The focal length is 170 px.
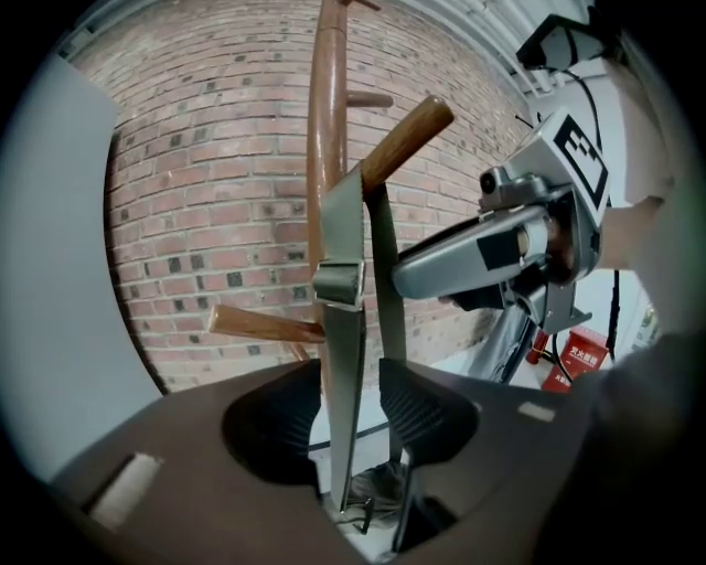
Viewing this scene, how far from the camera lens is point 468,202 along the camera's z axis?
1.935 feet

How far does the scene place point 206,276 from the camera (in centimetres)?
37.1

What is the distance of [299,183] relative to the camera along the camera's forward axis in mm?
389

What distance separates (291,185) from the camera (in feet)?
1.262

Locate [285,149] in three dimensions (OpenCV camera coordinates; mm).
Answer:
(-174, -345, 349)

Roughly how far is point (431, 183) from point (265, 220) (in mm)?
558

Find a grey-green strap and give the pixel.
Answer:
(343, 332)

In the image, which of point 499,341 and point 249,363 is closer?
point 249,363

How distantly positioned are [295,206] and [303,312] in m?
0.306

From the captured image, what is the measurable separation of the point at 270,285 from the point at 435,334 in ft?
2.404

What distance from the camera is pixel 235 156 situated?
313mm

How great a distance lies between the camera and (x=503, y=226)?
65mm

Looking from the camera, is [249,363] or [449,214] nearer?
[249,363]

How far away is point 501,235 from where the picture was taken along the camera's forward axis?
0.213 feet

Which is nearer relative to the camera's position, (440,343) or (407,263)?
(407,263)

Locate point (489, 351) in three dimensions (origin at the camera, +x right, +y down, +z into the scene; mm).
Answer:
(678, 346, 648)

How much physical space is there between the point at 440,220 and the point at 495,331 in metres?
0.610

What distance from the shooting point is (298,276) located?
458mm
